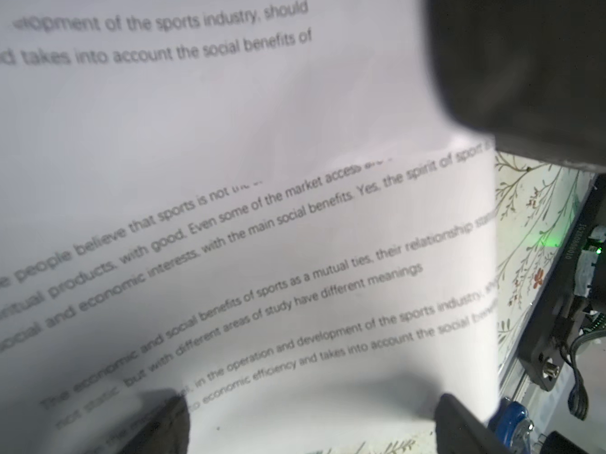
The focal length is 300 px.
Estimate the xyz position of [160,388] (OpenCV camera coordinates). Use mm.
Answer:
(-43, 46, 91)

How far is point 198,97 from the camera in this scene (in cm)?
7.6

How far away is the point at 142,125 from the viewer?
0.07 meters

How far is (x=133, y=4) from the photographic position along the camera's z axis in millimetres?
69

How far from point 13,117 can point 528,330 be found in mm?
291

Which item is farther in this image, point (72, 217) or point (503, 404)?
point (503, 404)

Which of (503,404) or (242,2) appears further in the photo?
(503,404)

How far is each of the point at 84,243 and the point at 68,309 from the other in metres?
0.02

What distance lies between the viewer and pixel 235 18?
7.5 centimetres

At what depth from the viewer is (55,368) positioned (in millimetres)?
78

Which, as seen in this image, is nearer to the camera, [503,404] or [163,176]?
[163,176]

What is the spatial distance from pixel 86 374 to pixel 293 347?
0.06m

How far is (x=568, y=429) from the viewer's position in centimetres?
30.5

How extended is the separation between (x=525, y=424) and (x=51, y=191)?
303 mm

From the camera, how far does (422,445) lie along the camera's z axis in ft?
0.56

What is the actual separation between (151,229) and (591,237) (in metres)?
0.31

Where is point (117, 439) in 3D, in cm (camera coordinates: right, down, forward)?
(-5.3, 5.7, 8.7)

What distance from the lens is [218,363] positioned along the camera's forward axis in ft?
0.32

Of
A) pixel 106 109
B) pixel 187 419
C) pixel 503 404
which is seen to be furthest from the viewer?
pixel 503 404

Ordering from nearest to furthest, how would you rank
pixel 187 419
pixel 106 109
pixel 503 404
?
pixel 106 109 → pixel 187 419 → pixel 503 404

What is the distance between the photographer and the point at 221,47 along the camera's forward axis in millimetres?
75

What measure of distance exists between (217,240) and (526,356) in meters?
0.24

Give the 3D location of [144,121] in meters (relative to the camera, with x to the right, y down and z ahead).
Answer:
(-0.037, -0.023, 0.074)
